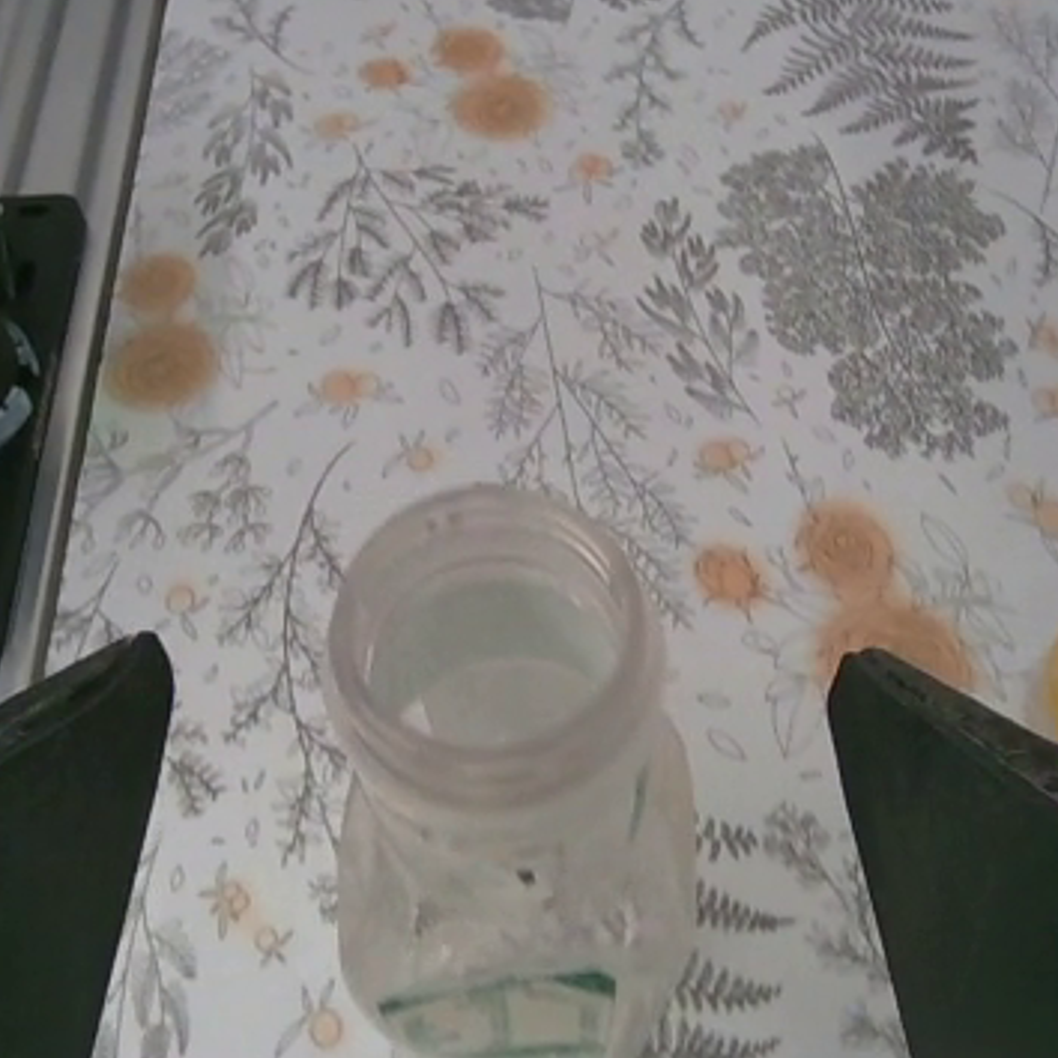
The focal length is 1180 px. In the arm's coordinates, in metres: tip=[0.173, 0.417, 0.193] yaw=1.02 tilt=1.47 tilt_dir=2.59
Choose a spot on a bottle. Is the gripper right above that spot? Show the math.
Bottle: at (494, 990)
Going straight down, the gripper lands at: (517, 997)
Error right in the image ≈ -0.002 m
Error up in the image ≈ -0.024 m
Image right, in the arm's axes = (cos(yaw), sin(yaw)) = (cos(1.02), sin(1.02)) = (0.523, 0.852)
Image up, in the arm's axes = (-sin(yaw), cos(yaw)) = (-0.852, 0.523)
Move = error right × image right + error up × image up = -0.002 × (0.523, 0.852) + (-0.024) × (-0.852, 0.523) = (0.019, -0.014) m
Target = tip + move = (0.173, 0.417) + (0.019, -0.014) = (0.192, 0.403) m
Length of the move = √(0.019² + (-0.014)²) = 0.024 m
Lined up (within 0.02 m)? 0.024 ≥ 0.02, so no
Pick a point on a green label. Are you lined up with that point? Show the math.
Green label: at (542, 1026)
Going straight down, the gripper lands at: (517, 997)
Error right in the image ≈ 0.006 m
Error up in the image ≈ -0.025 m
Image right, in the arm's axes = (cos(yaw), sin(yaw)) = (cos(1.02), sin(1.02)) = (0.523, 0.852)
Image up, in the arm's axes = (-sin(yaw), cos(yaw)) = (-0.852, 0.523)
Move = error right × image right + error up × image up = 0.006 × (0.523, 0.852) + (-0.025) × (-0.852, 0.523) = (0.024, -0.008) m
Target = tip + move = (0.173, 0.417) + (0.024, -0.008) = (0.197, 0.409) m
Length of the move = √(0.024² + (-0.008)²) = 0.025 m
Lined up (within 0.02 m)? 0.025 ≥ 0.02, so no
